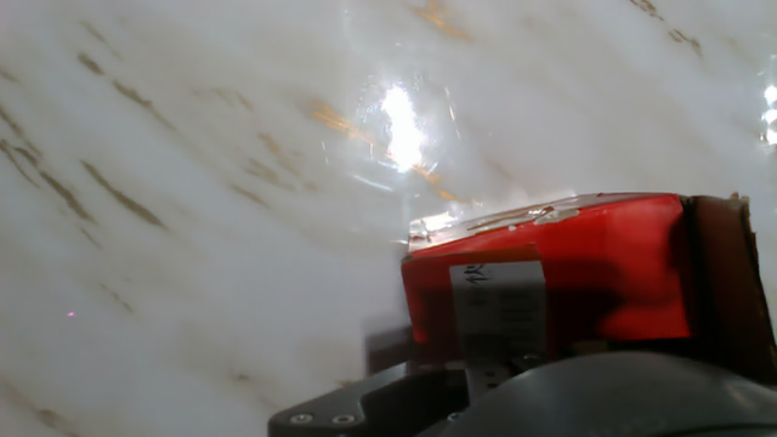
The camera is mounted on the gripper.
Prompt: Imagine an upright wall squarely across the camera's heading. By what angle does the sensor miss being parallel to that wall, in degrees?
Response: 87°.

